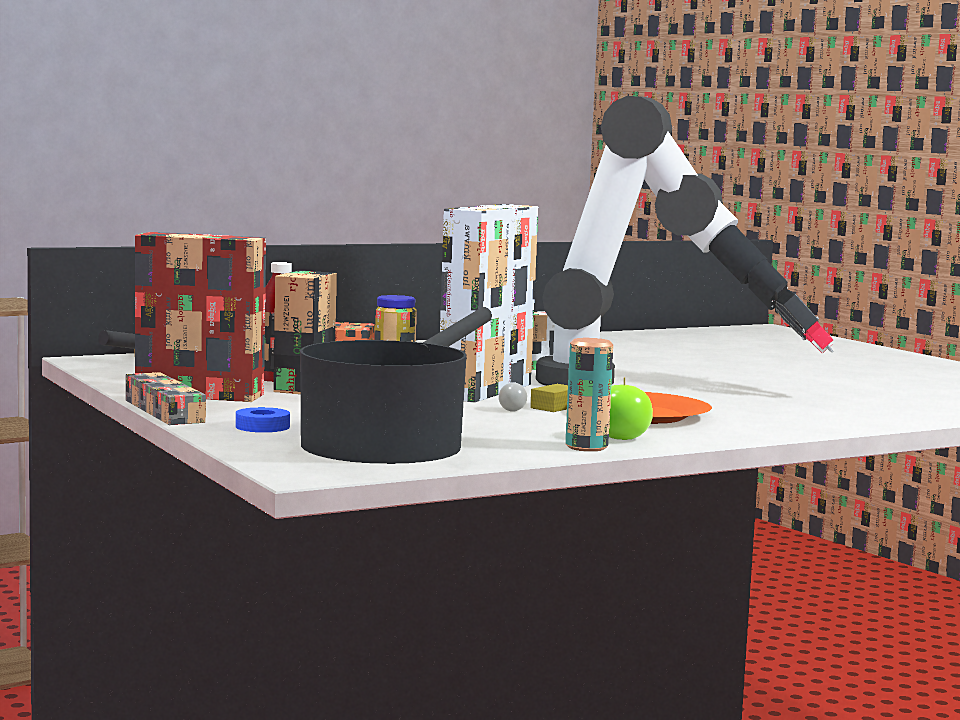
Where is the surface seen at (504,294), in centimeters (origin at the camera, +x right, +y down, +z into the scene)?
(3.5, -9.4, 224.6)

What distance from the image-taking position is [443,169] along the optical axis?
5523mm

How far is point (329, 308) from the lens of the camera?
224.7cm

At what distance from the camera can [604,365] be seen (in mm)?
1888

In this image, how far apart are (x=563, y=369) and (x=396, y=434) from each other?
0.585 meters

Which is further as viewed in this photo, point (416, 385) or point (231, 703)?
point (231, 703)

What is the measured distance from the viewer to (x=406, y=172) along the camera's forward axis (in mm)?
5432

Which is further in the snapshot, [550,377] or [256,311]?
[550,377]

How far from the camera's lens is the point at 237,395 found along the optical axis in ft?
7.023

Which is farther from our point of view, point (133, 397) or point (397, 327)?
point (397, 327)

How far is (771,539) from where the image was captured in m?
5.084

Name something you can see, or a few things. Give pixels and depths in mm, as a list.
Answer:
- box (549, 398): 2148 mm

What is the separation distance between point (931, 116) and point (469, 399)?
293.0 cm

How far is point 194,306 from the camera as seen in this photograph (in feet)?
6.988

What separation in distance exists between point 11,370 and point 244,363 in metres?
2.778

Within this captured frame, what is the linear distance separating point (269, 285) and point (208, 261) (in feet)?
0.635

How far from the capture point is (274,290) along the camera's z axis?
90.27 inches

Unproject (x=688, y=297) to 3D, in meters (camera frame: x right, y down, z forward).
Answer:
(0.415, -0.124, 3.104)
